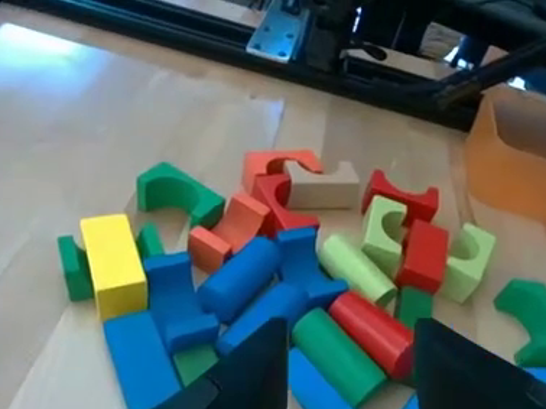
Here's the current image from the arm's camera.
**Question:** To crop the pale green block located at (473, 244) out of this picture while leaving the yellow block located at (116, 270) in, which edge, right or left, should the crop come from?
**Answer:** right

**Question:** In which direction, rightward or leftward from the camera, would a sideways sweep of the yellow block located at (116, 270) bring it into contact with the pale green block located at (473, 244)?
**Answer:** rightward

